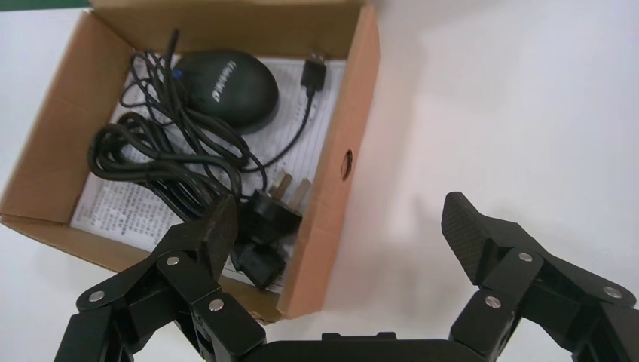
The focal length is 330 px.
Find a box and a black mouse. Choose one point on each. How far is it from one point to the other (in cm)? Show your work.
Box: at (278, 28), depth ≈ 22.9 cm
Black mouse: at (227, 79), depth ≈ 22.7 cm
Offset across the image ≈ 5.1 cm
Depth offset = 22.9 - 22.7 = 0.2 cm
Straight-line distance = √(offset across the image² + depth offset²) = √(5.1² + 0.2²) = 5.1 cm
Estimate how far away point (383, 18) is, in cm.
23.6
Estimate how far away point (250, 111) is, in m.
0.23
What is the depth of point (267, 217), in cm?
19.6
